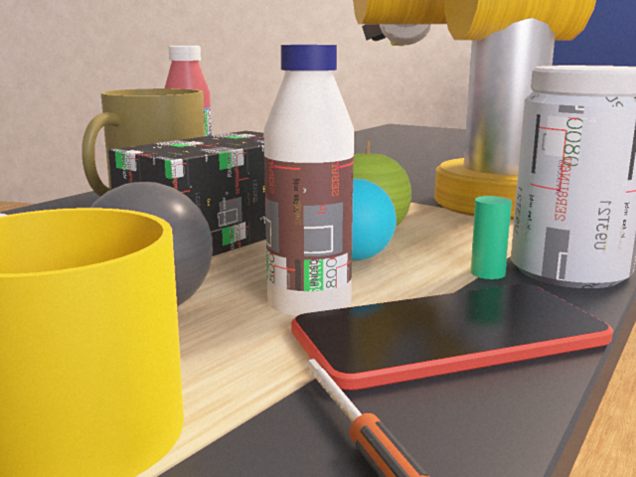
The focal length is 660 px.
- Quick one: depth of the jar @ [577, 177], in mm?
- 394 mm.
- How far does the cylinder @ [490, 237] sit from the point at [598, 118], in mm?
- 94 mm.
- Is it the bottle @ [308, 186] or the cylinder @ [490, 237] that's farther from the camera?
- The cylinder.
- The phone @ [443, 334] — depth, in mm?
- 330 mm.
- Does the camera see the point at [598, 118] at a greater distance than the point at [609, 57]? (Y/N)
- N.
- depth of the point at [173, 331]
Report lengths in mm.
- 247 mm.
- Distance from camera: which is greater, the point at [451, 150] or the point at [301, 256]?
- The point at [451, 150].
